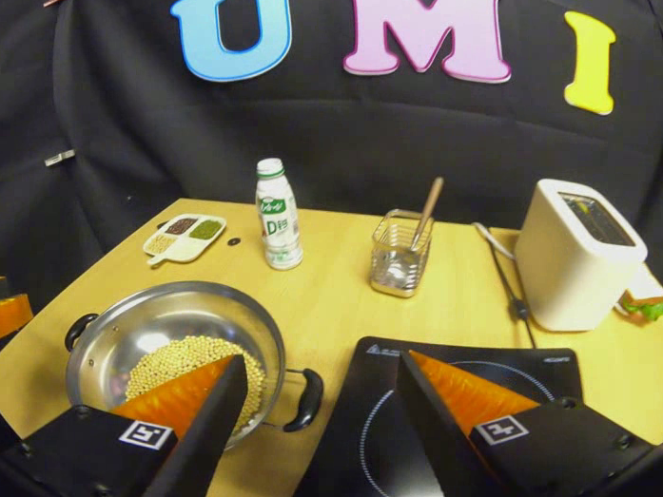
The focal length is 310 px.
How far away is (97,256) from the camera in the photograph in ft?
2.757

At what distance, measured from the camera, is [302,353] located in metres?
0.377

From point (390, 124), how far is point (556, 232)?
46.5 cm

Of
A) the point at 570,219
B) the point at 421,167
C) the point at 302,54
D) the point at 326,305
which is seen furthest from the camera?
the point at 421,167

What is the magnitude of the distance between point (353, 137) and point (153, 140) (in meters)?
0.531

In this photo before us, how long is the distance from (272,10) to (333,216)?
577mm

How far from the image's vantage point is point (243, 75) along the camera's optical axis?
589 millimetres

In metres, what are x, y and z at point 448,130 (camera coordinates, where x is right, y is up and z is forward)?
(0.273, 0.303, 0.618)

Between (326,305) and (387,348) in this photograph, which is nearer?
(387,348)

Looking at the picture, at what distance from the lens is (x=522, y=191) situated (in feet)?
2.162

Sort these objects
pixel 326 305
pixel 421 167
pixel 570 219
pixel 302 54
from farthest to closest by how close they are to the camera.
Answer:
pixel 421 167 > pixel 302 54 > pixel 326 305 > pixel 570 219

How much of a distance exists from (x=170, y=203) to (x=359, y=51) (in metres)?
0.692

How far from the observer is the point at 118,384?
0.267 meters

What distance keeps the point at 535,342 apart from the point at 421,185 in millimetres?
513

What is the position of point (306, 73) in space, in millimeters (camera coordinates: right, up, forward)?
(-54, 453, 591)

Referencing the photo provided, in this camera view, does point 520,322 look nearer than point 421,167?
Yes

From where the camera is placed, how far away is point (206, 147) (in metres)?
0.718

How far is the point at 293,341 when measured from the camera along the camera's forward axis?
39.4 centimetres

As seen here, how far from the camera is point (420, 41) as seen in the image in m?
0.487

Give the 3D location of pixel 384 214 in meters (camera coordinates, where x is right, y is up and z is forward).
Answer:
(0.142, 0.102, 0.799)

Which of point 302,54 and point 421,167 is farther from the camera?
point 421,167

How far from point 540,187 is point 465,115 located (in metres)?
0.294

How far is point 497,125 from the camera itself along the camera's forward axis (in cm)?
57.7
